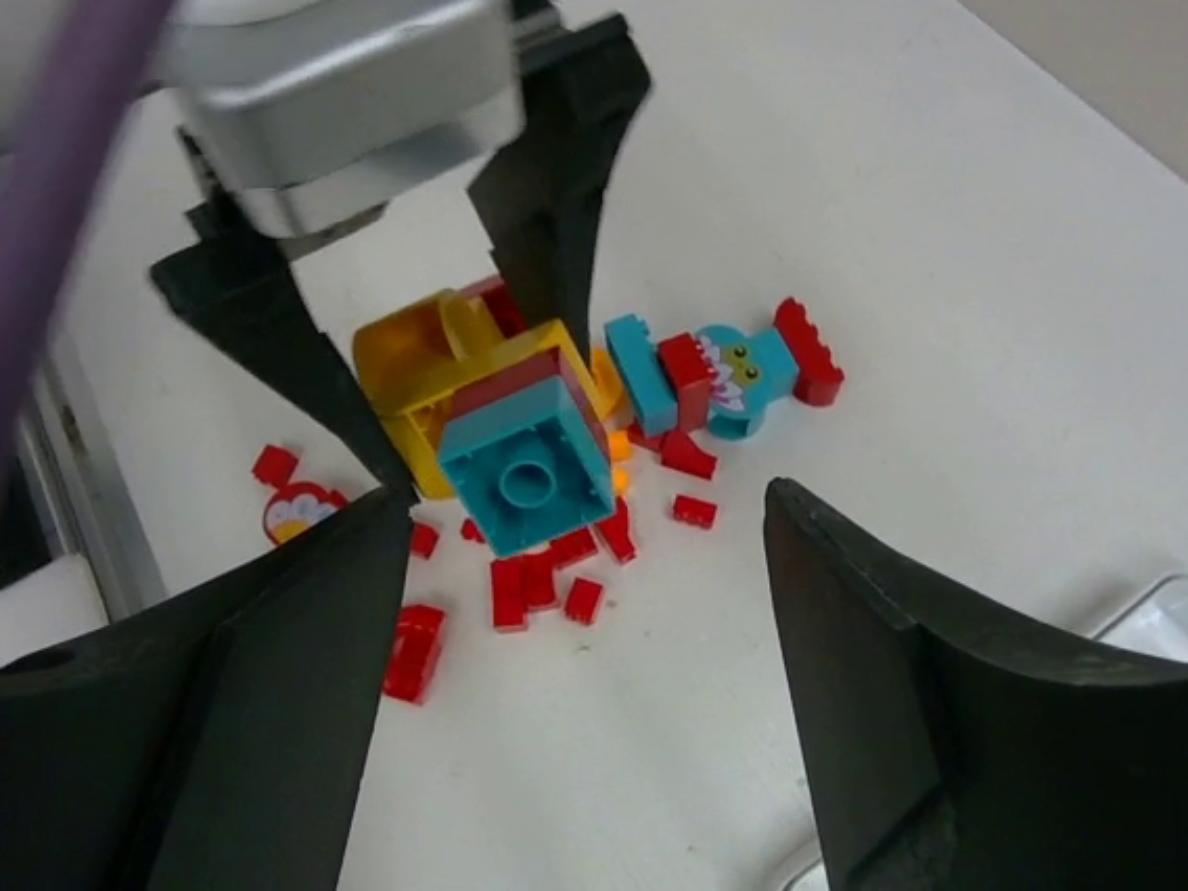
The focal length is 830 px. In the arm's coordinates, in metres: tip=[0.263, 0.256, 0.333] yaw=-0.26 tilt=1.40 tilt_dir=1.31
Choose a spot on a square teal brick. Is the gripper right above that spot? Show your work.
Square teal brick: at (523, 463)
Spot straight below the gripper: (612, 738)
Gap right in the picture ≈ -0.016 m
Gap up in the picture ≈ 0.025 m
Picture right, in the arm's axes = (cos(yaw), sin(yaw)) = (cos(-0.26), sin(-0.26)) = (0.966, -0.257)
Picture up, in the arm's axes = (-sin(yaw), cos(yaw)) = (0.257, 0.966)
Move = gap right × picture right + gap up × picture up = -0.016 × (0.966, -0.257) + 0.025 × (0.257, 0.966) = (-0.009, 0.028) m
New position = tip + move = (0.263, 0.256) + (-0.009, 0.028) = (0.254, 0.284) m
Distance to move = √((-0.009)² + 0.028²) = 0.029 m
Lined up (within 0.02 m)? 0.029 ≥ 0.02, so no
